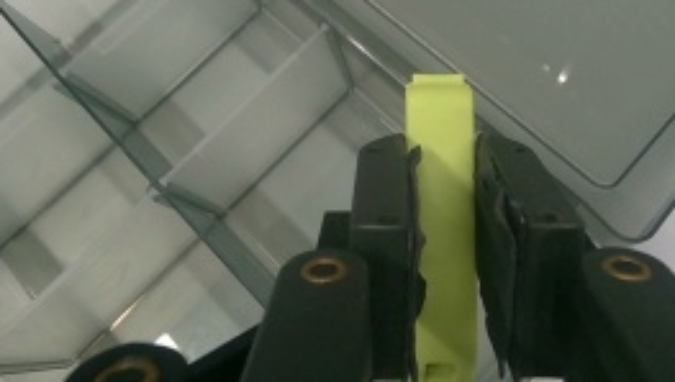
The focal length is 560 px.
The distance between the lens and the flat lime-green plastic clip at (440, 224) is 8.8 centimeters.
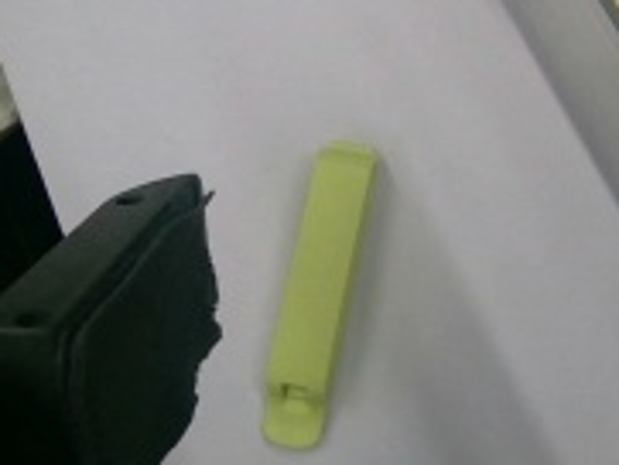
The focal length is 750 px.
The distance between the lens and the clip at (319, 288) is 16.3 centimeters.
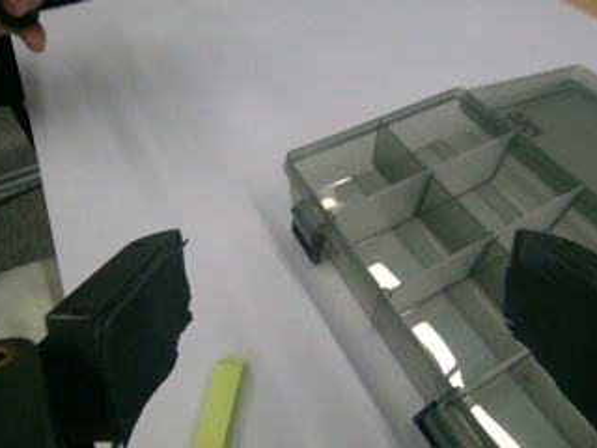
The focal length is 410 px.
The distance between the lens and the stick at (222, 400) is 18.3 centimeters.
